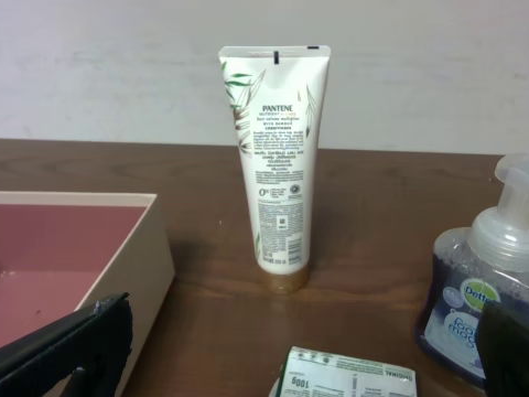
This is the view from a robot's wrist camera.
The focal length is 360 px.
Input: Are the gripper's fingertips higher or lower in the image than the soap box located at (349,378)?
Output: higher
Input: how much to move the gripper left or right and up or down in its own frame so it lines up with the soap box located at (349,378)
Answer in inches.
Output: right 1.2 in, then down 5.1 in
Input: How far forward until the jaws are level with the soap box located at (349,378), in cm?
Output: 8.7 cm
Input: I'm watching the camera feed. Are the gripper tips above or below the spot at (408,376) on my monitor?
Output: above
